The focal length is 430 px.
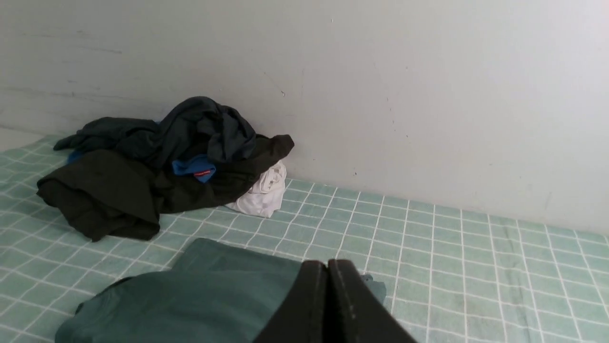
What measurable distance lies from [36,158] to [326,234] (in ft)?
2.198

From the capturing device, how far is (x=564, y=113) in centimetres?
68.0

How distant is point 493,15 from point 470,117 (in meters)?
0.163

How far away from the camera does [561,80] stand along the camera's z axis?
0.658 metres

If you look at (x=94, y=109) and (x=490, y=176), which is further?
(x=94, y=109)

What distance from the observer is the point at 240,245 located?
0.695 meters

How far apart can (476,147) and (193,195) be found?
51.1 cm

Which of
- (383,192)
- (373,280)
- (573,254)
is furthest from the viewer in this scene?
(383,192)

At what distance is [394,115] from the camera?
767 mm

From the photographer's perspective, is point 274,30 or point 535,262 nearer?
point 535,262

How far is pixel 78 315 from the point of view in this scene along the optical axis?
530 mm

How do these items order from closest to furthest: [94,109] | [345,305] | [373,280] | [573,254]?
[345,305], [373,280], [573,254], [94,109]

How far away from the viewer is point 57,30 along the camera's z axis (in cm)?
90.6

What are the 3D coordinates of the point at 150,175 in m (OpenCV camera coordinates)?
(-0.302, -0.008, 0.802)

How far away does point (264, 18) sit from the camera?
752 mm

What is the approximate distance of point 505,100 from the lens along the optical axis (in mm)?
696

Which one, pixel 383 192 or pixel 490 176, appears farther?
pixel 383 192

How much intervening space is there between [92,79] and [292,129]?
0.465 metres

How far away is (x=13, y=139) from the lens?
3.429 ft

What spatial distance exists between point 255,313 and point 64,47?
0.754 meters

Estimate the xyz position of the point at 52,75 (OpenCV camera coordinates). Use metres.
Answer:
(-0.586, -0.234, 0.972)

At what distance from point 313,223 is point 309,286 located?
66.1cm

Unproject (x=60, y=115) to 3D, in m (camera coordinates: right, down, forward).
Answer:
(-0.596, -0.152, 1.023)
